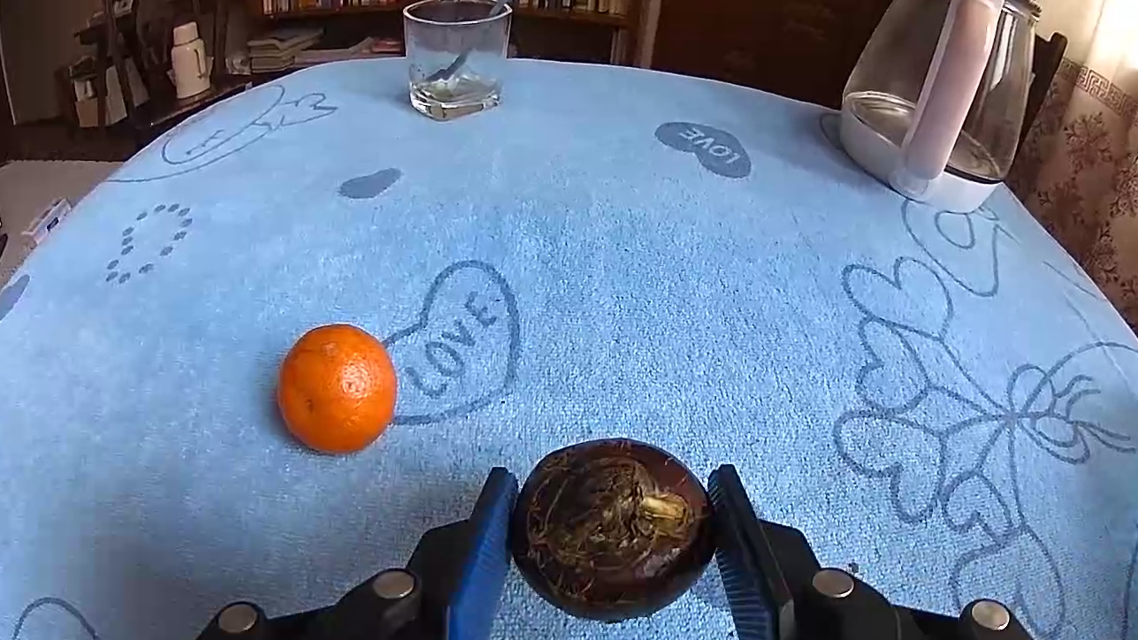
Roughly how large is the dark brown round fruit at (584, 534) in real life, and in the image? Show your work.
Physical size ≈ 4.2 cm
Opposite edges: (511, 549), (710, 509)
Size in the image = √((710 − 511)² + (549 − 509)²) = 203 px
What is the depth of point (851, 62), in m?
1.64
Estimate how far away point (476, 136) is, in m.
0.32
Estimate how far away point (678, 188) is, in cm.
29.6
